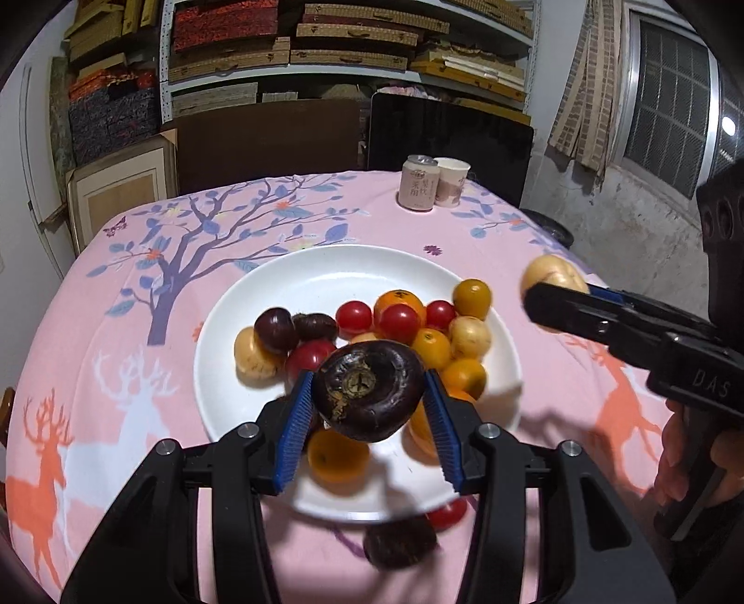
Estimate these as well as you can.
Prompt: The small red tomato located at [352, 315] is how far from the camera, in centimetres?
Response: I'd say 23.5 cm.

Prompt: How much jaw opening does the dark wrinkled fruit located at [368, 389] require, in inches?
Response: Roughly 1.8 in.

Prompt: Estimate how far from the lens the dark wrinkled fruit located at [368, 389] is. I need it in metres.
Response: Its depth is about 0.106 m.

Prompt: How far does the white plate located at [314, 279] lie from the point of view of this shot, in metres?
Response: Close to 0.285 m.

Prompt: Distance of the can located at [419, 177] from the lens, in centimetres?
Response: Its depth is about 43.4 cm.

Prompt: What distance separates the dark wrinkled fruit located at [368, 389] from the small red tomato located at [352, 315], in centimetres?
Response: Looks like 13.2 cm.

